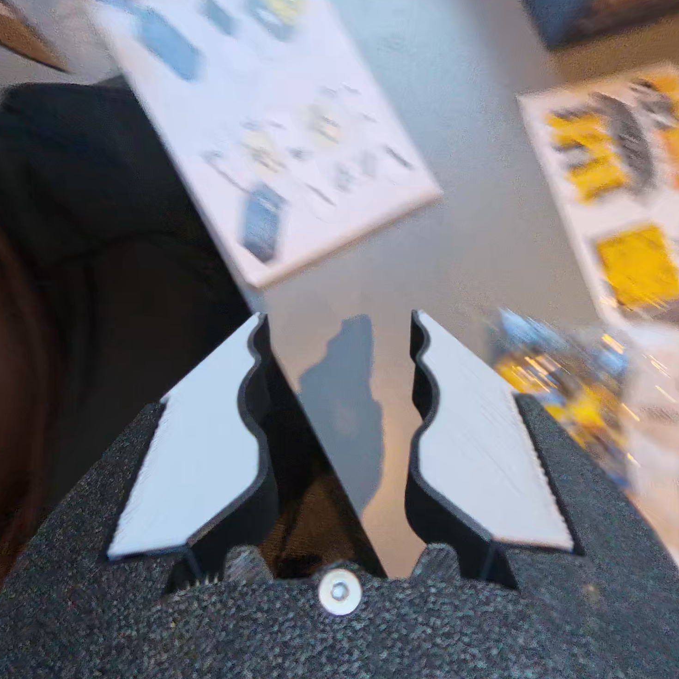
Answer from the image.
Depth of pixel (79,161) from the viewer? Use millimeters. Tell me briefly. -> In camera coordinates, pixel (79,161) has a depth of 314 mm.
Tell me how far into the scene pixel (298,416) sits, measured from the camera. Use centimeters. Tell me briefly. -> The distance from the camera to pixel (298,416) is 30.3 cm.
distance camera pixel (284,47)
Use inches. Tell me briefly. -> Relative to the camera, pixel (284,47) sits at a depth of 9.1 in.
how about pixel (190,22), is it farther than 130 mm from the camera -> yes
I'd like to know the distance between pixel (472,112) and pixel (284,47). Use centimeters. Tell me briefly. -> The 3D distance between pixel (472,112) and pixel (284,47) comes to 12.1 cm.
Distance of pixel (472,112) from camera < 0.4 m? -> yes
